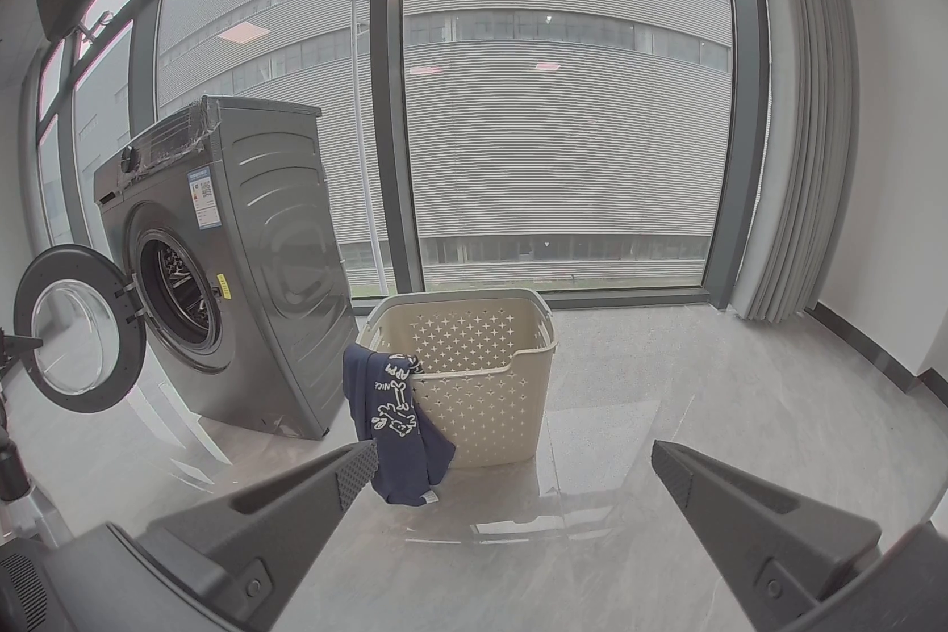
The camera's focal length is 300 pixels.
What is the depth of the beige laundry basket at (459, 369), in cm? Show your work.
Real span ~ 41.5 cm
Opposite edges: (454, 291), (466, 467)
Span in pixels = sqrt((466 - 454)**2 + (467 - 291)**2) = 176 px
Depth = focal length * real span / span in pixels = 300 * 41.5 / 176 = 70.7 cm
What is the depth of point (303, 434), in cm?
64.9
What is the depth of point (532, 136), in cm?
106.7
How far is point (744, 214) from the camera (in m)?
1.060
